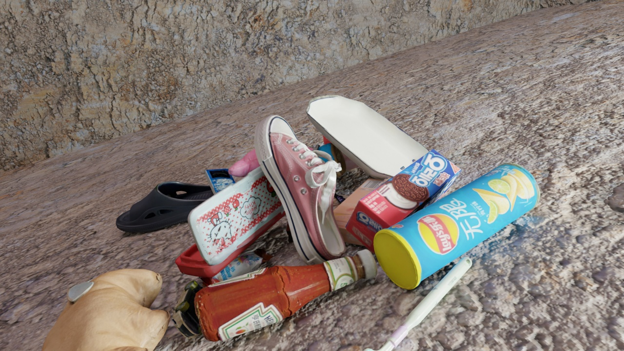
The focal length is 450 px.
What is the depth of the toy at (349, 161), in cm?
91.5
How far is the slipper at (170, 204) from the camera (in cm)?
92.2
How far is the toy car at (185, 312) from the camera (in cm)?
53.6
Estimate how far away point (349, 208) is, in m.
0.659
